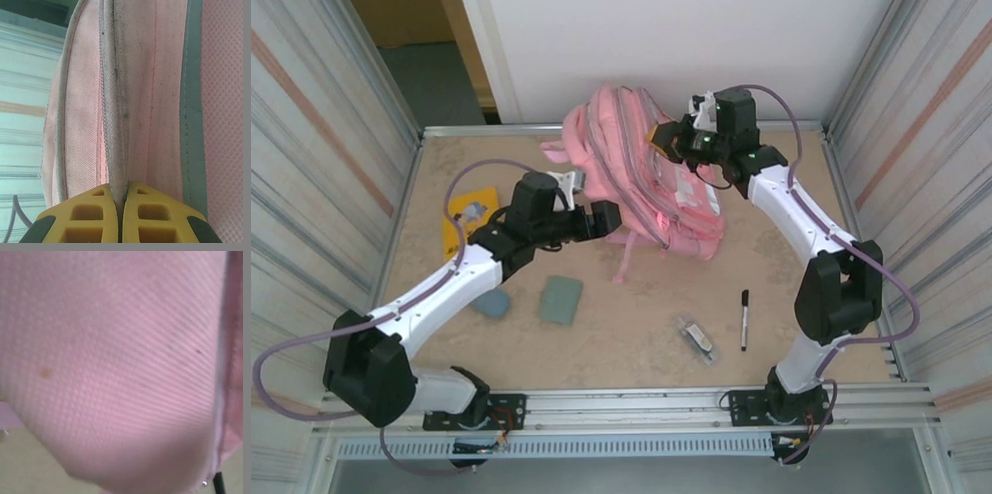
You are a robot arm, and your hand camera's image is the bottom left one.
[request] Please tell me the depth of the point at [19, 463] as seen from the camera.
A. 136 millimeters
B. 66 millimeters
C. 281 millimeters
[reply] C
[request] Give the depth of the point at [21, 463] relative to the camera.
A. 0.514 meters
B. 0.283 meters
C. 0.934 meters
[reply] B
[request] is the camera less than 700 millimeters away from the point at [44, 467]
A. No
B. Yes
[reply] B
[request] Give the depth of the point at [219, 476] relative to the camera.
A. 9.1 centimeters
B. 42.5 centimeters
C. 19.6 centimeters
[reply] B
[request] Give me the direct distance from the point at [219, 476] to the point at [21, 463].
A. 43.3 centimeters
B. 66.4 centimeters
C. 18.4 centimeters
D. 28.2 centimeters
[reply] D
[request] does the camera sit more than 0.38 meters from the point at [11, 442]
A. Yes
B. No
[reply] B
